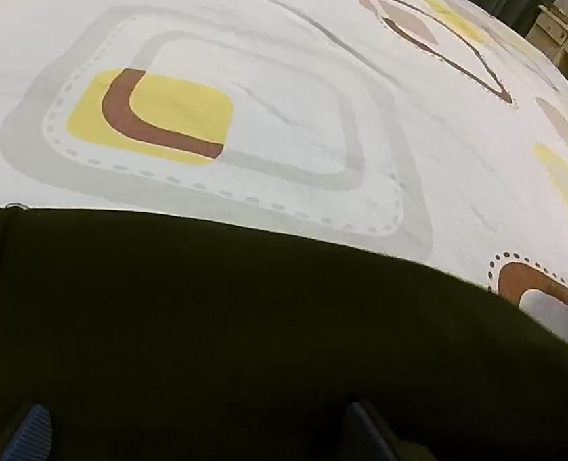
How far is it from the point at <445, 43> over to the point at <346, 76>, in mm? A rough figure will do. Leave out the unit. 366
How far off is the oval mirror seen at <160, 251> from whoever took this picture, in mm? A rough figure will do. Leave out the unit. not in the image
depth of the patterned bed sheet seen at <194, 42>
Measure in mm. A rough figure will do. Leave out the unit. 277
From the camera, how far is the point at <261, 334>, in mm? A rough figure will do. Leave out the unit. 129
